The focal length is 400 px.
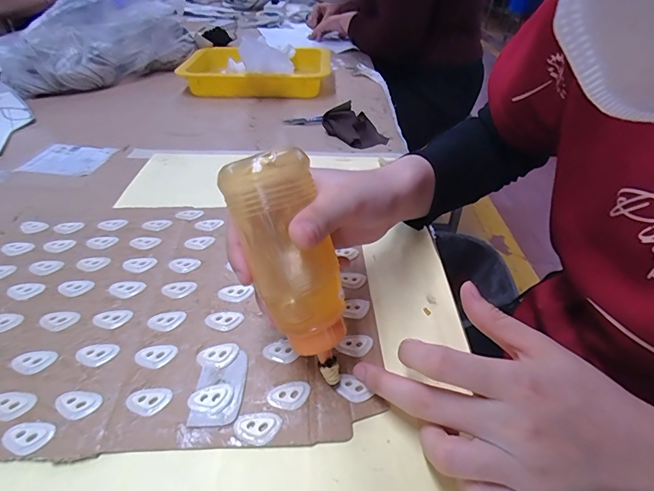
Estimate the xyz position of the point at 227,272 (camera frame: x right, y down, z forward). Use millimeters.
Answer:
(-80, 22, 318)

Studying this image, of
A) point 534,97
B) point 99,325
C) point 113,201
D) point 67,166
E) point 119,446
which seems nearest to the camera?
point 119,446

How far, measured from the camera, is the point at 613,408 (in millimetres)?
201

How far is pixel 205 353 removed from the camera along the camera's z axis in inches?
10.17

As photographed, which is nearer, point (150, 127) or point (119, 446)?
point (119, 446)

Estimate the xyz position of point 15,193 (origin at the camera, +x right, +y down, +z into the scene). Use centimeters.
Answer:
(-32.5, -5.4, 41.1)

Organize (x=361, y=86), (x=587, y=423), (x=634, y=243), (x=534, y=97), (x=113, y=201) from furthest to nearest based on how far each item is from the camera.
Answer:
(x=361, y=86) > (x=113, y=201) > (x=534, y=97) > (x=634, y=243) > (x=587, y=423)

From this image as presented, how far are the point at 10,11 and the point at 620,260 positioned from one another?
67.44 inches

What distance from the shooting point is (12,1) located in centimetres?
121.3

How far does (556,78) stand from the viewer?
0.303 m

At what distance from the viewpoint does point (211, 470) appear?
211mm

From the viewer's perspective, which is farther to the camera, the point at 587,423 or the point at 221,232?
the point at 221,232

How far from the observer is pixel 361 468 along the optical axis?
21.4cm

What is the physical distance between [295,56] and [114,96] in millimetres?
324

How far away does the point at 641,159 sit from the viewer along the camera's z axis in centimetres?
23.9

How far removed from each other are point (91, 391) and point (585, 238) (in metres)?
0.350

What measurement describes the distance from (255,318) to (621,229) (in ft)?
0.815

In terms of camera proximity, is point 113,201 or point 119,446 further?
point 113,201

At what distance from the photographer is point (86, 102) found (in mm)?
633

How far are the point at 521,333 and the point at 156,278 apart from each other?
263mm

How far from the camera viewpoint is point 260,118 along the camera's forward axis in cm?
57.6

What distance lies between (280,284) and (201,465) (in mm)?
106

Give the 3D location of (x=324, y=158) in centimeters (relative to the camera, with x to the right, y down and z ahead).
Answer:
(-0.4, -10.7, 48.6)
